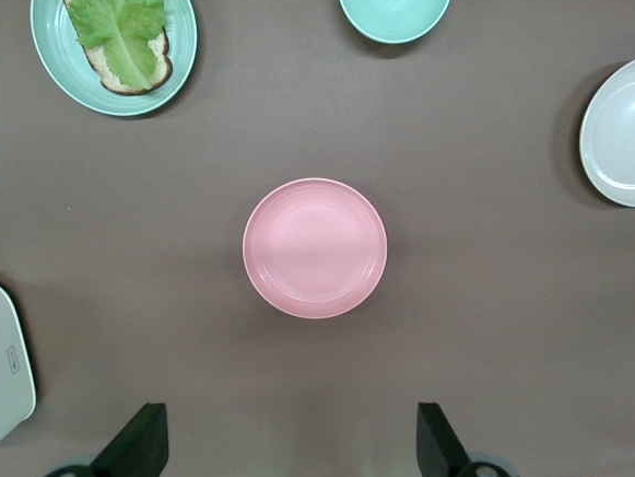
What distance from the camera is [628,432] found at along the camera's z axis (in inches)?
26.40

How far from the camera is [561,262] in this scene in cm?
61.2

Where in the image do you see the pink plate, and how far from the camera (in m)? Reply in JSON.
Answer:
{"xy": [315, 247], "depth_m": 0.602}

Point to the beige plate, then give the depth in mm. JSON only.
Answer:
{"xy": [627, 144], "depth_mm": 571}

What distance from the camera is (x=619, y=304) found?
2.053 feet

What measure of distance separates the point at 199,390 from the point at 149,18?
1.702ft

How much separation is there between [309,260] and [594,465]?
1.929ft

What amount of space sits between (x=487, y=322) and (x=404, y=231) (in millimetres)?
192

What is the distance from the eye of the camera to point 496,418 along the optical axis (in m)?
0.66

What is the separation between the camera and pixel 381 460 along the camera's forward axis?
676mm

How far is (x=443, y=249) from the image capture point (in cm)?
60.7

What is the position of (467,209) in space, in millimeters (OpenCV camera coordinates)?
(211, -41, 596)

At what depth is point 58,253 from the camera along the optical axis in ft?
1.97

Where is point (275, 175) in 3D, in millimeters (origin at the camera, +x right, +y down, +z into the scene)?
(-57, -86, 585)

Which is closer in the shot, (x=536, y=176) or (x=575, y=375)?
(x=536, y=176)

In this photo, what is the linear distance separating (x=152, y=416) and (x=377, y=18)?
0.53 meters

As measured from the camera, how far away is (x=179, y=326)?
2.055 ft

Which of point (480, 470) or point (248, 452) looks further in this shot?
point (248, 452)
